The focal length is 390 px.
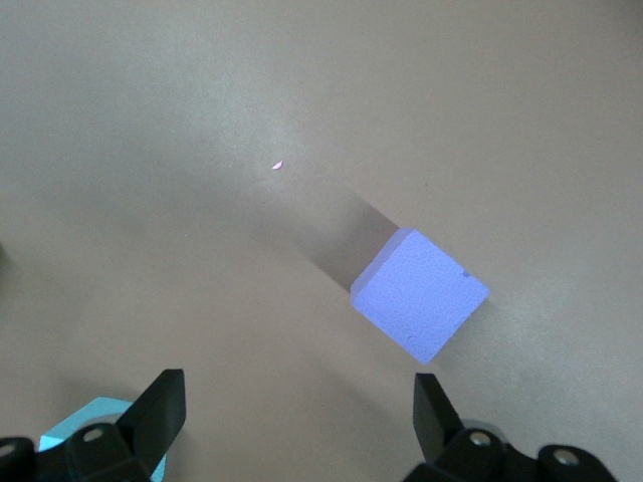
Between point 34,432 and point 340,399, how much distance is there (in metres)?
0.257

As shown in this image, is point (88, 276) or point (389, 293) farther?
point (88, 276)

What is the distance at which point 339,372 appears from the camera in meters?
0.300

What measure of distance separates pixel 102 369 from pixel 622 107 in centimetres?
44.2

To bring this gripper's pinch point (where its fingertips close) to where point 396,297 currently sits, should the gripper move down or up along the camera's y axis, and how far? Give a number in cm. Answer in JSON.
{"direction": "up", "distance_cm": 3.1}

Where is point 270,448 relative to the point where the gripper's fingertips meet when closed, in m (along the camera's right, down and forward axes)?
(-0.032, 0.098, 0.142)

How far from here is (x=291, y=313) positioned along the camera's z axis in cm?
30.0

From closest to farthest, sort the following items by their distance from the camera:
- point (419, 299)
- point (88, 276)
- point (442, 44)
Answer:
point (419, 299) → point (442, 44) → point (88, 276)

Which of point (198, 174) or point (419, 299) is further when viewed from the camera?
point (198, 174)

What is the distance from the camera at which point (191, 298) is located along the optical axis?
30.6 centimetres

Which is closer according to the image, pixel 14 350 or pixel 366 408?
pixel 366 408

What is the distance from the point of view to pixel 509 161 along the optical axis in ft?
0.927

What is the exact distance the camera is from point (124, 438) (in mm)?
110

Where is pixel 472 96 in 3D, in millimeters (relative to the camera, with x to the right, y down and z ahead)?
(108, -108, 283)

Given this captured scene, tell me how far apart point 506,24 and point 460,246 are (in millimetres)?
164

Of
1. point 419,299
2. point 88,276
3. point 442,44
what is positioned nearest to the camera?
point 419,299

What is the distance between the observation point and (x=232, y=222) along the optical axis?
0.301 metres

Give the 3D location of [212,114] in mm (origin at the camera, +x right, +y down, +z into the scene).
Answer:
(-86, -100, 299)

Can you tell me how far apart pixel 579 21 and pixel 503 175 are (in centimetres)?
11.9

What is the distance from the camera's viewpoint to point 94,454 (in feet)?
0.315

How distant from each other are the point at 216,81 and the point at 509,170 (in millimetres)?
230

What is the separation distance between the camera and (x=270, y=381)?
304 millimetres

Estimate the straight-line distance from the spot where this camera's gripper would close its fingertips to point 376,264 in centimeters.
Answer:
11.8

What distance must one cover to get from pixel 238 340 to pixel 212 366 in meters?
0.030

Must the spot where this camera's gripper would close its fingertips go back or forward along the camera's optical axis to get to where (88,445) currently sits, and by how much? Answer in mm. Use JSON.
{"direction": "back", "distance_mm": 65}

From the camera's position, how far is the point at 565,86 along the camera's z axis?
10.92 inches

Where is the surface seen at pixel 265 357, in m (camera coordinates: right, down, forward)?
(-0.046, 0.088, 0.304)
